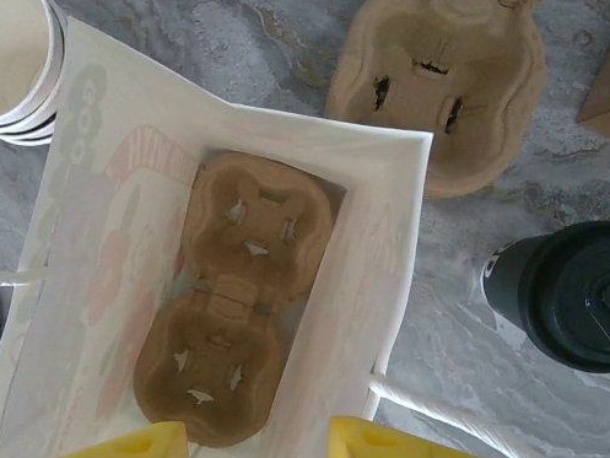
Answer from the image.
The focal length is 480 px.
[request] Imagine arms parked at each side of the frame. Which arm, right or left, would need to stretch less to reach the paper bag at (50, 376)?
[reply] left
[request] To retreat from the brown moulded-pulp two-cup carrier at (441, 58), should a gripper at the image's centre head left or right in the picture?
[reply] left
